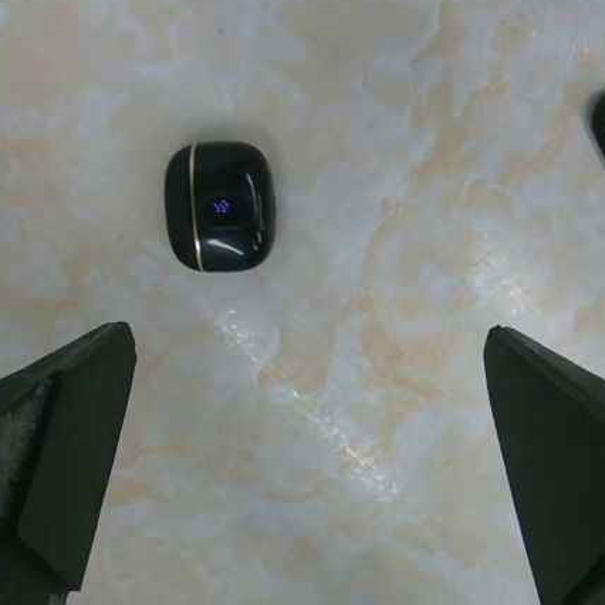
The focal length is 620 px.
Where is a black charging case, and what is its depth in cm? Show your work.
Pixel: (220, 215)
Edges: (220, 142), (220, 270)
Size in the image = 270 - 142 = 128 px
Real size: about 5.1 cm
Distance from the camera = focal length * real size / size in the image = 620 * 5.1 / 128 = 24.7 cm
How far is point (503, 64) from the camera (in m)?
0.239
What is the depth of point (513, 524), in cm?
27.7
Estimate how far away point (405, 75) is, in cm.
24.5
